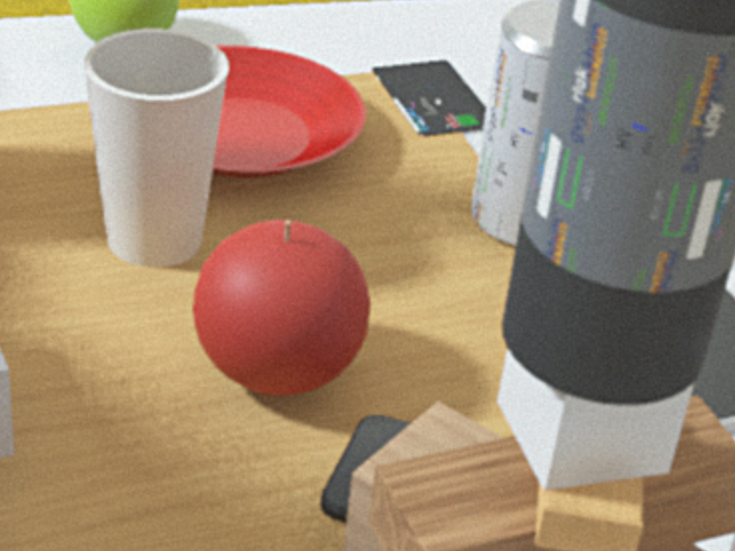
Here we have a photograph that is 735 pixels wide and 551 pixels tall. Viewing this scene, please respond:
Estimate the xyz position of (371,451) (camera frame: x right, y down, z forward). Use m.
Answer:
(0.002, 0.079, 0.702)

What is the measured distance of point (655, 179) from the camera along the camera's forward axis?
0.395 metres

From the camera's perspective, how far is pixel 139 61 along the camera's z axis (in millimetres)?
801

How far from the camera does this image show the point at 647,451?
0.470m

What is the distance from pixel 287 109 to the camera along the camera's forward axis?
94.6cm

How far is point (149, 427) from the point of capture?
0.714 m

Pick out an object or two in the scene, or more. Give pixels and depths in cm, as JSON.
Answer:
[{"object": "cup", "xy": [155, 139], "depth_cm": 75.8}]

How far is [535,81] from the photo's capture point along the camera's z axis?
79.3 centimetres

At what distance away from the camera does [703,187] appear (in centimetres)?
39.7

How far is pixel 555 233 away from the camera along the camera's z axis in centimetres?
41.8

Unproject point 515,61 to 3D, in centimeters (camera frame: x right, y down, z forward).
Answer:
(7.4, -10.8, 79.6)
